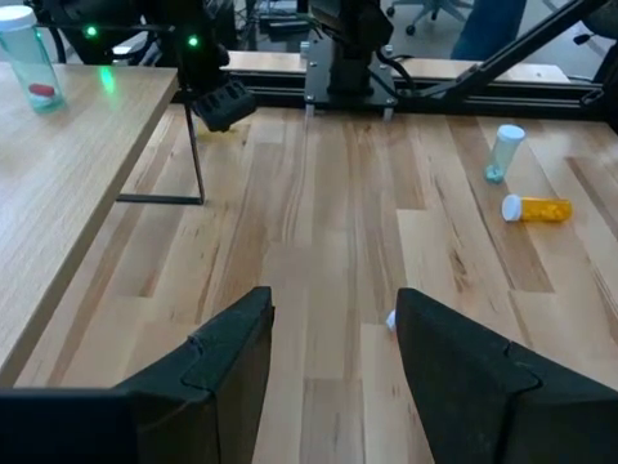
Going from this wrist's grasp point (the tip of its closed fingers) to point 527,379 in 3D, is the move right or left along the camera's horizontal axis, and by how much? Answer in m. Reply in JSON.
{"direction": "right", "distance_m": 0.024}

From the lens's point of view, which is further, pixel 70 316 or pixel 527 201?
pixel 527 201

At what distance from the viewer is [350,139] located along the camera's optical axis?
1.734ft

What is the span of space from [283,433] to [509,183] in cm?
36.6

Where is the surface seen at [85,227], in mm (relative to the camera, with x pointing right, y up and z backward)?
(-111, 2, -206)

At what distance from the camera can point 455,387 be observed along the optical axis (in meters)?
0.076

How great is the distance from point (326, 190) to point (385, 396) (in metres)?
0.232

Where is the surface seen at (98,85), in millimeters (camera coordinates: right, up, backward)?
(-156, 109, -307)

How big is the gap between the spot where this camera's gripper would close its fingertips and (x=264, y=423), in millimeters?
209

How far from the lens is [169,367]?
6.3 centimetres

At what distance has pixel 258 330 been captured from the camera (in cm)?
8.0

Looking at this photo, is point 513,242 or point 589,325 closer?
point 589,325

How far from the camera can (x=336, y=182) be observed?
18.45 inches

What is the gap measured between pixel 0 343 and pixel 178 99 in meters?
0.484

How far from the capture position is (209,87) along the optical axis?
0.394 metres

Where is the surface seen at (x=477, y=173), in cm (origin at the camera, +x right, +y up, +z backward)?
(19.5, 6.8, -48.6)

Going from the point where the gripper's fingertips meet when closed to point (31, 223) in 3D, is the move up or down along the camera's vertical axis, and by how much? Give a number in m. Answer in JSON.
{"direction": "up", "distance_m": 0.024}

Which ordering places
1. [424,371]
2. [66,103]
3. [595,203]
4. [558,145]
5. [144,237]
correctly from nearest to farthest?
[424,371] → [66,103] → [144,237] → [595,203] → [558,145]

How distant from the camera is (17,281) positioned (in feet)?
0.588

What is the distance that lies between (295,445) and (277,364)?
60mm

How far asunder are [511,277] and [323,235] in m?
0.176

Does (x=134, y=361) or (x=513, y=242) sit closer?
(x=134, y=361)

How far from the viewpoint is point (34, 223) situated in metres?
0.205

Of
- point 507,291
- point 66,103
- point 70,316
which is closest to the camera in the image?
point 66,103

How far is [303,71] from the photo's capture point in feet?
2.019

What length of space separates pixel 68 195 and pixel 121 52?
0.604ft

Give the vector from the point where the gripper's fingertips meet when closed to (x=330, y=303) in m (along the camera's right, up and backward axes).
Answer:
(0.009, -0.040, -0.244)
